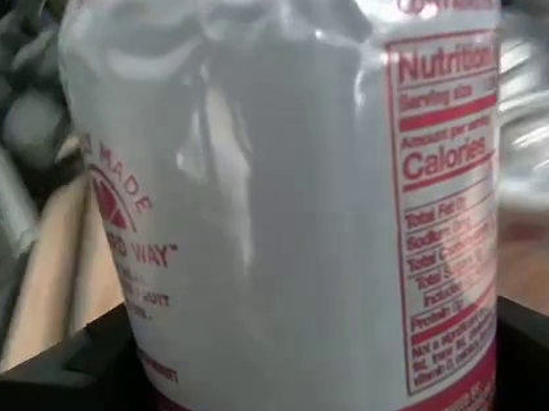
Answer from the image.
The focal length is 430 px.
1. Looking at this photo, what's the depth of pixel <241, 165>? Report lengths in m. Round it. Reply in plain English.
The z-distance from the camera to pixel <241, 165> is 0.05 m.
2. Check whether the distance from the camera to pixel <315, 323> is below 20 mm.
No.
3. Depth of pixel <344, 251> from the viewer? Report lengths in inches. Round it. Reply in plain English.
The distance from the camera to pixel <344, 251> is 2 in.
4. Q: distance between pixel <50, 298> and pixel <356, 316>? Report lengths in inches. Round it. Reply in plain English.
A string stretched from pixel <50, 298> to pixel <356, 316> would measure 20 in.
